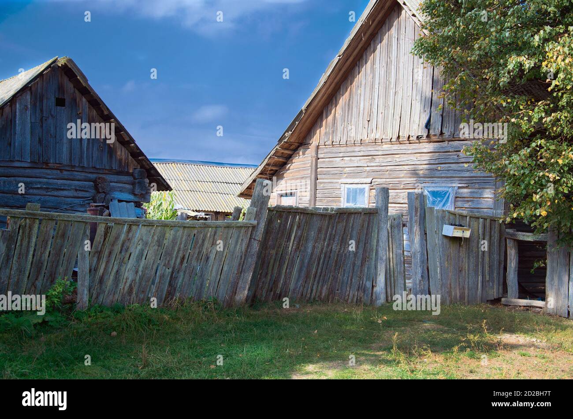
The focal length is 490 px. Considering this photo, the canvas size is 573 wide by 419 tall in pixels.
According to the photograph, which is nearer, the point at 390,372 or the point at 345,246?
the point at 390,372

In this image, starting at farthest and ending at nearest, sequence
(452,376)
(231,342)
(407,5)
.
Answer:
(407,5) > (231,342) > (452,376)

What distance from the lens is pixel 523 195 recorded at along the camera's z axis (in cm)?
952

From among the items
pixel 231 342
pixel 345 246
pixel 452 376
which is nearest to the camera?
pixel 452 376

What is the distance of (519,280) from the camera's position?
12.3m

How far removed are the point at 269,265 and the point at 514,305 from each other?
560 centimetres

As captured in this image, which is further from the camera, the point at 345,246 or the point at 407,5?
the point at 407,5

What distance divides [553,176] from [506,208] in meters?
3.03

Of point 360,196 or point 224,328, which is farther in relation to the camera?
point 360,196

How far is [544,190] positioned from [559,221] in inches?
46.4

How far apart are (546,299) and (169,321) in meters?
7.44

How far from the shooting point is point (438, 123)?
1209cm

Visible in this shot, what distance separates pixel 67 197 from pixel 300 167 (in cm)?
690

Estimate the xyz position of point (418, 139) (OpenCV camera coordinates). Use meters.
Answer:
(3.35, -1.78, 12.47)

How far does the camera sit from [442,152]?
12.1 metres

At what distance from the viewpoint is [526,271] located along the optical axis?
12.5 m

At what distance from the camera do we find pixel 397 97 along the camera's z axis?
1287cm

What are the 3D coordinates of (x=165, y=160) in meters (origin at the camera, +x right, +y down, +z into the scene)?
(-10.26, -4.15, 41.78)

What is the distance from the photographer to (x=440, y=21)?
1032cm

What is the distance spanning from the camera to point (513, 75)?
9078 mm

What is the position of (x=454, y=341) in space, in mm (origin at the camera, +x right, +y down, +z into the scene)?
(2272, 1780, 6656)

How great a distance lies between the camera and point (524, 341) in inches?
280

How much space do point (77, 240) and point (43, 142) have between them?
8.40 meters
